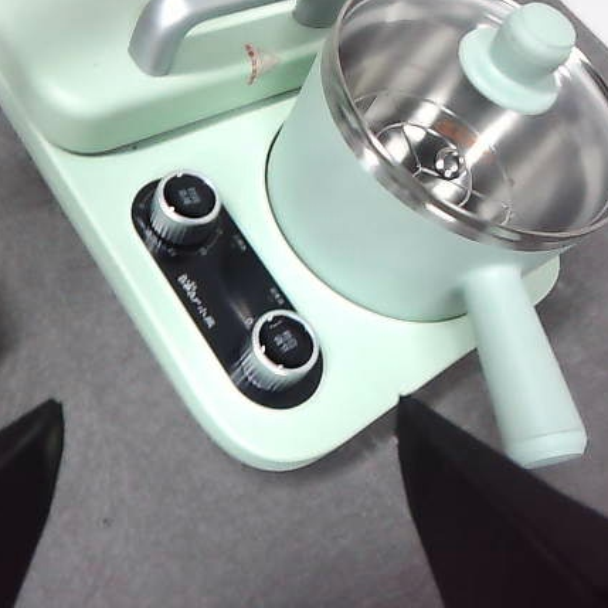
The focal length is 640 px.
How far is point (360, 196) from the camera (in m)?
0.28
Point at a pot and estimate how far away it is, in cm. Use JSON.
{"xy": [452, 146], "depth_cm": 35.8}
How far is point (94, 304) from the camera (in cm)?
35.6
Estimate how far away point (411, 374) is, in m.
0.33
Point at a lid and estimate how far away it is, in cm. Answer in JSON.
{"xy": [525, 148], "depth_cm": 34.1}
